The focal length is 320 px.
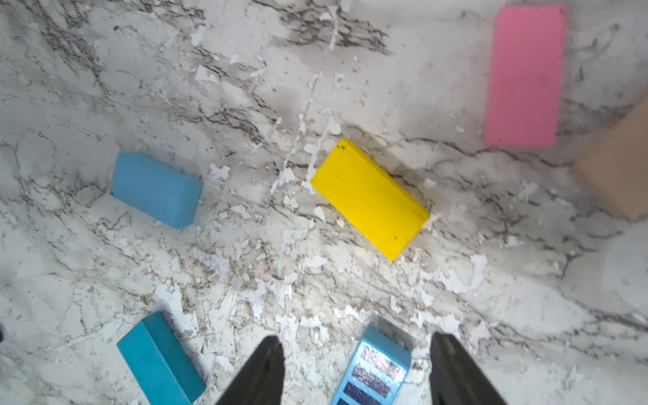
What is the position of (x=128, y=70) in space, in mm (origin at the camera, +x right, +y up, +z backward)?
(-136, 87, -227)

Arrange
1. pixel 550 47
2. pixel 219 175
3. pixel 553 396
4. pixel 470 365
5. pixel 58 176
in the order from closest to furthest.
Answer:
pixel 470 365, pixel 550 47, pixel 553 396, pixel 219 175, pixel 58 176

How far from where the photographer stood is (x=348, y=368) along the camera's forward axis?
0.182 meters

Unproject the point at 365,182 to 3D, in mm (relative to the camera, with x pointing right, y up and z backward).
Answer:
(23, 10, -165)

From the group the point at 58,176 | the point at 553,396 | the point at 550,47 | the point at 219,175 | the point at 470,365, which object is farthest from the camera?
the point at 58,176

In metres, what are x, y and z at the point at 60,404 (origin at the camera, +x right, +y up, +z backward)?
(-0.204, -0.146, -0.278)

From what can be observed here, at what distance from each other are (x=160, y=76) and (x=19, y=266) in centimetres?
19.5

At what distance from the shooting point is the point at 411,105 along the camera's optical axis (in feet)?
0.551

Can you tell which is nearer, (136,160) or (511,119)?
(511,119)

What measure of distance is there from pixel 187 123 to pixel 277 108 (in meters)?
0.067

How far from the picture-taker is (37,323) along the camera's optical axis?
0.279m

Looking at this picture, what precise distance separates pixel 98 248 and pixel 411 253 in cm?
22.8

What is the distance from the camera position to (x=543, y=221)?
0.153 m

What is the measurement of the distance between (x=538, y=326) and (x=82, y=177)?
12.31 inches

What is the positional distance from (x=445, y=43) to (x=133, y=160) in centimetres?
20.4

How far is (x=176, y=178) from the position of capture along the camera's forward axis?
206 millimetres

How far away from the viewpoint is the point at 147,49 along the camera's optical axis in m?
0.220

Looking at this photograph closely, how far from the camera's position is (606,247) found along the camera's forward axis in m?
0.146

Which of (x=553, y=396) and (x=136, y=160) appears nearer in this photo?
(x=553, y=396)

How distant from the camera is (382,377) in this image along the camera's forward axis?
176 mm

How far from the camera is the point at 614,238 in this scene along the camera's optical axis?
14.4cm

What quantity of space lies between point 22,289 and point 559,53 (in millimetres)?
400

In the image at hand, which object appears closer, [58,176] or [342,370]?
[342,370]
